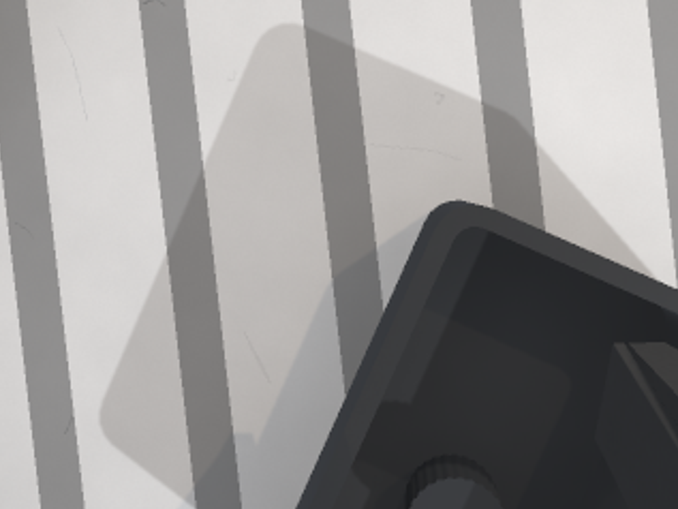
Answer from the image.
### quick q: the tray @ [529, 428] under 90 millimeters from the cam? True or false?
false

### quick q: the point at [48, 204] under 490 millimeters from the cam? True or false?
true

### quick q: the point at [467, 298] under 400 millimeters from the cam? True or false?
true

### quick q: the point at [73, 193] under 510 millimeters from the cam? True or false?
true

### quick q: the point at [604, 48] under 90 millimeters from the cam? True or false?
false

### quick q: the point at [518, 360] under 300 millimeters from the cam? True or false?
true

